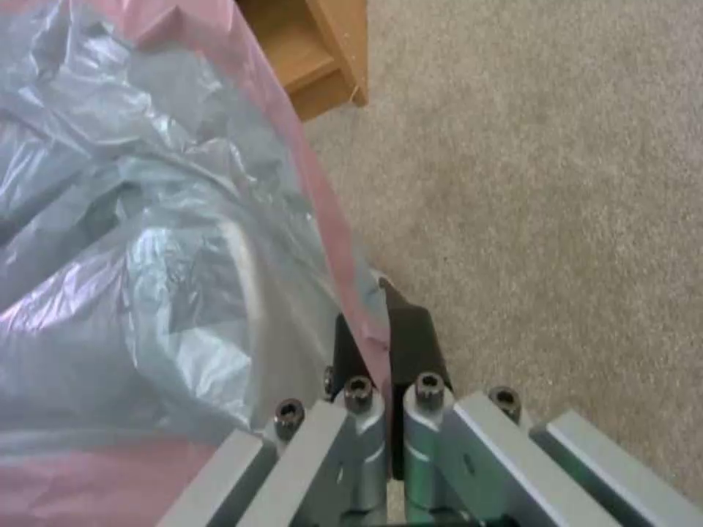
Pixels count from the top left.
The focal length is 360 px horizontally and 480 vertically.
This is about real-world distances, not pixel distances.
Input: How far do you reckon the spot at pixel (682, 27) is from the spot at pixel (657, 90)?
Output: 0.058 m
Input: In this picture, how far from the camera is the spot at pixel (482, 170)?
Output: 0.392 m
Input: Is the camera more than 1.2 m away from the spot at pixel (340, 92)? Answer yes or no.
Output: no
